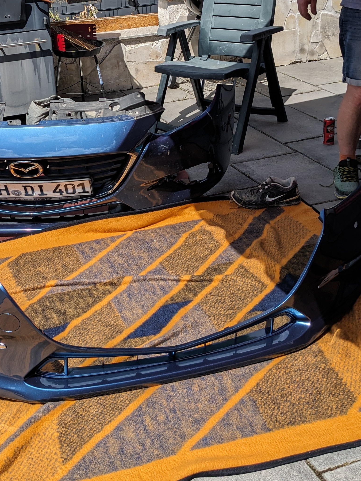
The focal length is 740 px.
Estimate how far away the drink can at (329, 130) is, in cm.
397.1
